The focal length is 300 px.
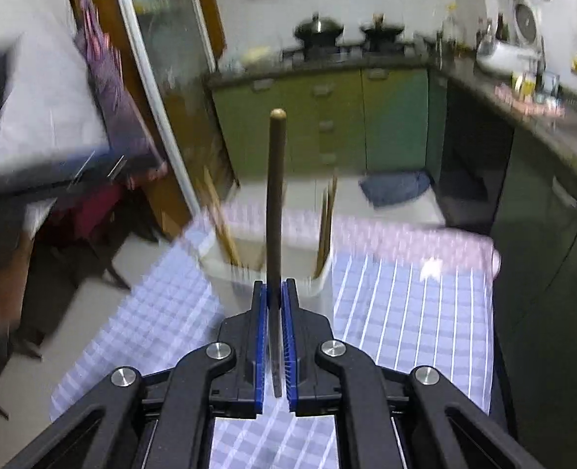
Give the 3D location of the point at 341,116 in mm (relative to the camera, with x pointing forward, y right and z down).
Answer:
(1657, 314, -683)

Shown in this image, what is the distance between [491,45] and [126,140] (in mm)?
1757

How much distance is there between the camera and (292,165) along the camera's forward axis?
1.935 m

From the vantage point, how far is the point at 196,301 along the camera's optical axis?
481 millimetres

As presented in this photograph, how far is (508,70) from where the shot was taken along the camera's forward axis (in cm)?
94.6

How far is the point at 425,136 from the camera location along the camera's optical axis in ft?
5.515

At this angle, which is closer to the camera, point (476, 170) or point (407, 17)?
point (476, 170)

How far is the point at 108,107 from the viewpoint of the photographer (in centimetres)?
105.3

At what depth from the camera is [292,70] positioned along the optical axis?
1.495m

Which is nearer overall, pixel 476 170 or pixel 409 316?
pixel 409 316

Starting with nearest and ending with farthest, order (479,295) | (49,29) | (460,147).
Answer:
(479,295) < (49,29) < (460,147)

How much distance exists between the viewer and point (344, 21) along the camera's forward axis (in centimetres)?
167.9

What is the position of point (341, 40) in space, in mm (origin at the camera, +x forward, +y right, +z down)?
(1771, 389, -1337)

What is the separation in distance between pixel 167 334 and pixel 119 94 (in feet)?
3.538

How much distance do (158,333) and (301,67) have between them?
152.2cm

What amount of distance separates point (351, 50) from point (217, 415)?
1.992 m

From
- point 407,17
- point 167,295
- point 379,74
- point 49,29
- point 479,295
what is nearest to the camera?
point 479,295

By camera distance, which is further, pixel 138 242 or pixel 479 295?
pixel 138 242

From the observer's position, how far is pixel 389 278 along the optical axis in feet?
1.505

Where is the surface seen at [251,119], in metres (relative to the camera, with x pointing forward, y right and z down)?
(1.721, -0.217, -0.691)

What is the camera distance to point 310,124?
171.1 centimetres

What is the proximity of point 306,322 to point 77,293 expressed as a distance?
1959 millimetres

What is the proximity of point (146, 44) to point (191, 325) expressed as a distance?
119.1cm
